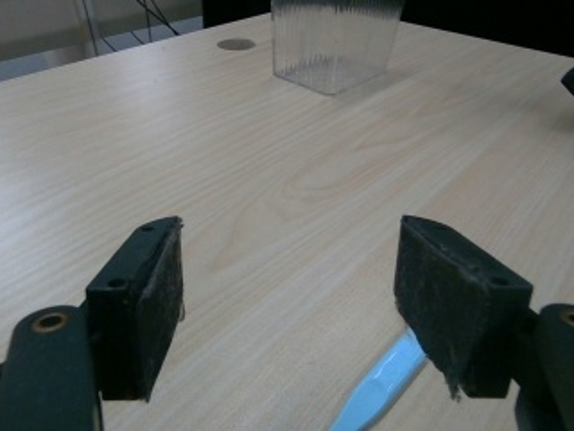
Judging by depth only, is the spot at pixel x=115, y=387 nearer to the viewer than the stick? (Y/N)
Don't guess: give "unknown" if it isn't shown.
Y
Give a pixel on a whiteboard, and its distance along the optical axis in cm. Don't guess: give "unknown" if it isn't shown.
unknown
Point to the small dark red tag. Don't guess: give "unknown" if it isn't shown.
unknown
